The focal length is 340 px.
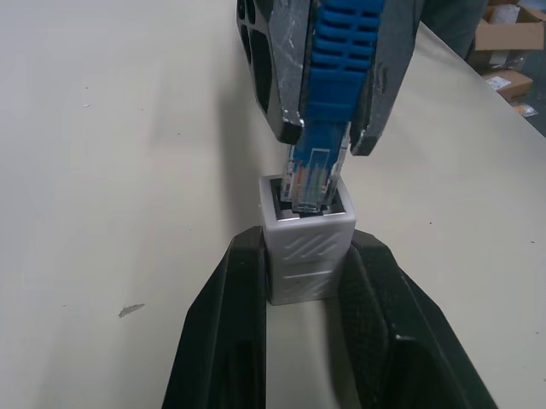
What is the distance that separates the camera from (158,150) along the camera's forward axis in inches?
5.78

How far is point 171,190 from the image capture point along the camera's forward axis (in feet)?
0.426

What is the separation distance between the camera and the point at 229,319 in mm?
63

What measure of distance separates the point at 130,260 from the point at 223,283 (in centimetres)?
5.3

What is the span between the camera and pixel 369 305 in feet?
0.217

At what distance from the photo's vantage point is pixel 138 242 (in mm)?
113

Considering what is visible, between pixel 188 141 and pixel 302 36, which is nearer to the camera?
pixel 302 36

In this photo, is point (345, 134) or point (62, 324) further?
point (62, 324)

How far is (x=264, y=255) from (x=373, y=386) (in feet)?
0.121

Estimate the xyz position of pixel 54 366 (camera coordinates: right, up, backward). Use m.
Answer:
(-0.058, -0.043, -0.088)

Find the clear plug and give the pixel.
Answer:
(313, 178)

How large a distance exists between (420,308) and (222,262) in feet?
0.136

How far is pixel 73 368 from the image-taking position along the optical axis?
0.088 meters

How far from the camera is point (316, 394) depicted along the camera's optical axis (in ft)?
0.269

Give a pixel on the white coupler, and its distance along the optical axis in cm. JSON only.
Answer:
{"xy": [307, 256], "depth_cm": 8.2}

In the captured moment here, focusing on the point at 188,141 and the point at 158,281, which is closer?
the point at 158,281

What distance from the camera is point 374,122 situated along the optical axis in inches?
2.56

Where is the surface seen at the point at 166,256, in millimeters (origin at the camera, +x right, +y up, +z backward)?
(-35, -16, -109)
